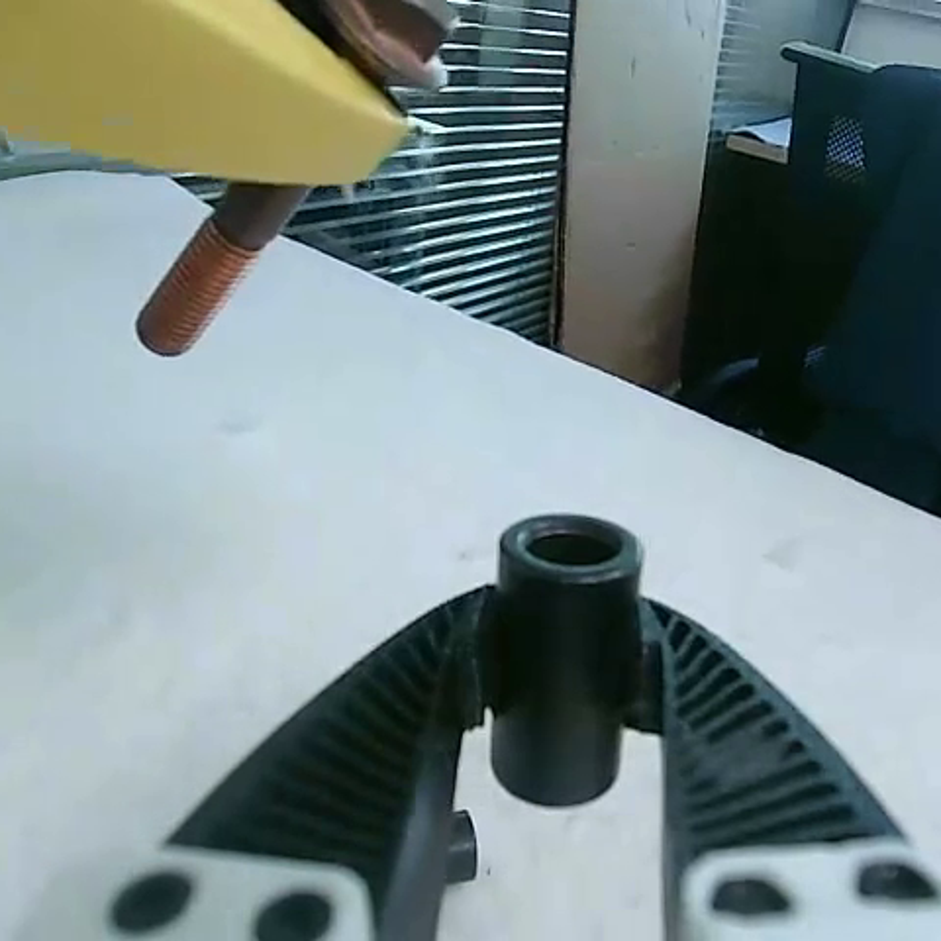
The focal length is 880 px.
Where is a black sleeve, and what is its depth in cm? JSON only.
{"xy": [567, 589], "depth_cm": 11.2}
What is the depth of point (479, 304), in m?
1.06
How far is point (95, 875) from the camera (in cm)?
7.3
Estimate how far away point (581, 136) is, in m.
1.07
